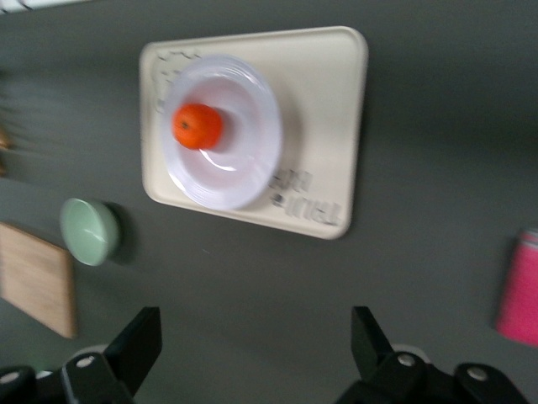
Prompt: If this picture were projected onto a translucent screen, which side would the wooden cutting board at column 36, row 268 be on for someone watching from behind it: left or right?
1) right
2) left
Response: 1

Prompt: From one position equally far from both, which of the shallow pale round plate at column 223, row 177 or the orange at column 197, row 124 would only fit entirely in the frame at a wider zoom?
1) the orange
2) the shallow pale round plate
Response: 2

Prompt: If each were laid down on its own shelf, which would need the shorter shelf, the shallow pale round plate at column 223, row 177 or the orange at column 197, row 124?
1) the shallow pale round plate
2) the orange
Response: 2

